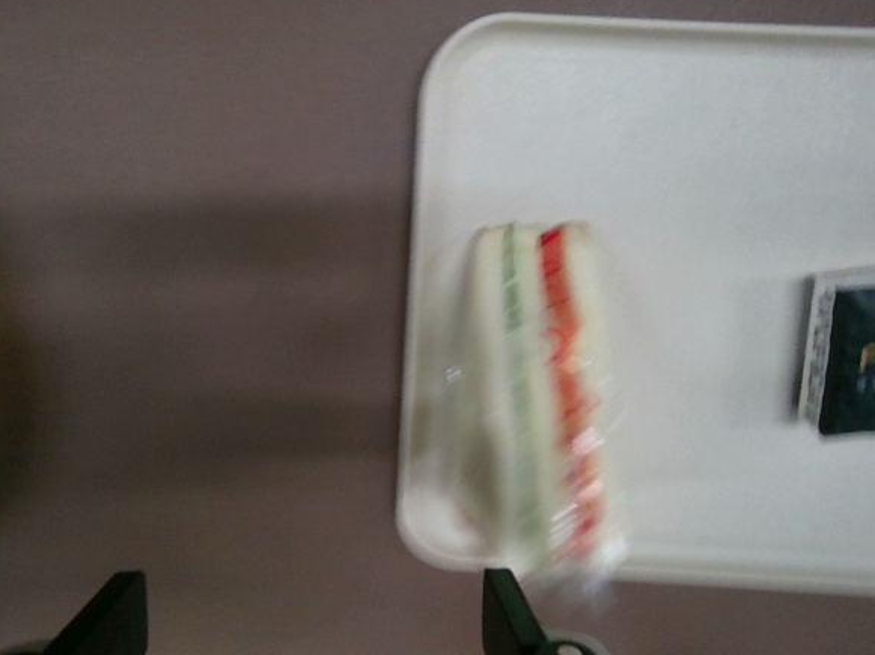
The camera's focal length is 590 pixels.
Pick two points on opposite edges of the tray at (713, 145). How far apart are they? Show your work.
Actual span ≈ 28.3 cm
Opposite edges: (634, 578), (659, 21)
Span in pixels = √((659 − 634)² + (578 − 21)²) = 558 px
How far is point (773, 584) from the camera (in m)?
0.331
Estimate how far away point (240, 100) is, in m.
0.259
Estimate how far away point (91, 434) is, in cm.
31.5
